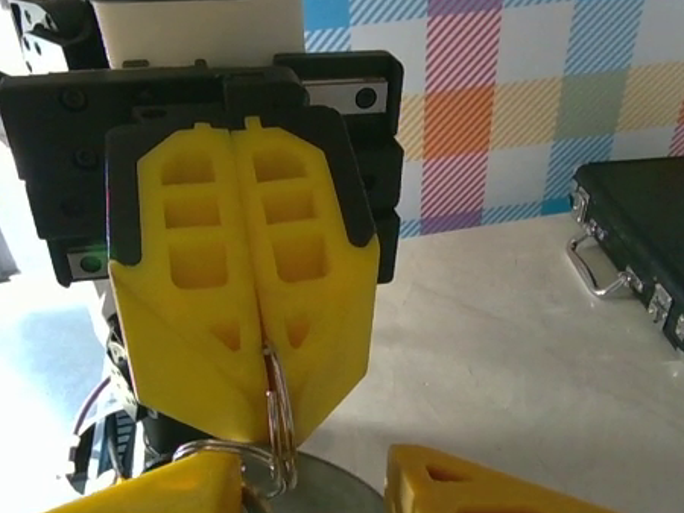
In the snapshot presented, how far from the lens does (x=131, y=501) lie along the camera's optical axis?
7.2 cm

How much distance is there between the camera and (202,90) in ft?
0.466

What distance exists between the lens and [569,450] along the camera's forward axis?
1.609 ft

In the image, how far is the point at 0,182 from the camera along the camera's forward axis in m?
0.660

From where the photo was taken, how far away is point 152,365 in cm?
10.5

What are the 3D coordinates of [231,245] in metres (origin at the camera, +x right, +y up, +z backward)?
(-0.020, 0.002, -0.108)

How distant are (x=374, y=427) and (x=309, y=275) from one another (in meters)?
0.428

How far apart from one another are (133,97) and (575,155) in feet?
2.528

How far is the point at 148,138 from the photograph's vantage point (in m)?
0.122

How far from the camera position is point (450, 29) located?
2.224ft

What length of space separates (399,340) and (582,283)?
22.1 cm

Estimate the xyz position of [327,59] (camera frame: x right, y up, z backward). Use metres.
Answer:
(-0.004, 0.053, -0.160)

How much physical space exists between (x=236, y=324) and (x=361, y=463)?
1.369 feet

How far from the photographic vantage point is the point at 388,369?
570 millimetres

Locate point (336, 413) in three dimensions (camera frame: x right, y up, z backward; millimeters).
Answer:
(-5, -139, -530)

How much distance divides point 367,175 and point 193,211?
0.218ft

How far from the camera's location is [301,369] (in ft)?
0.326

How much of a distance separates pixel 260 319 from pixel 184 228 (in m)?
0.023

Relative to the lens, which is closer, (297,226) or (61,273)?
(297,226)

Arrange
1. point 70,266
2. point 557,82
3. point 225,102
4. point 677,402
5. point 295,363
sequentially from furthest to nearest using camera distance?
point 557,82 > point 677,402 > point 70,266 > point 225,102 > point 295,363

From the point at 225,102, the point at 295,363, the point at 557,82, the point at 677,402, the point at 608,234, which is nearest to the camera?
the point at 295,363

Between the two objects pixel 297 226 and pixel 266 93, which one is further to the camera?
pixel 266 93

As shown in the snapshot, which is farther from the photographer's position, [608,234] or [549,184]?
[549,184]
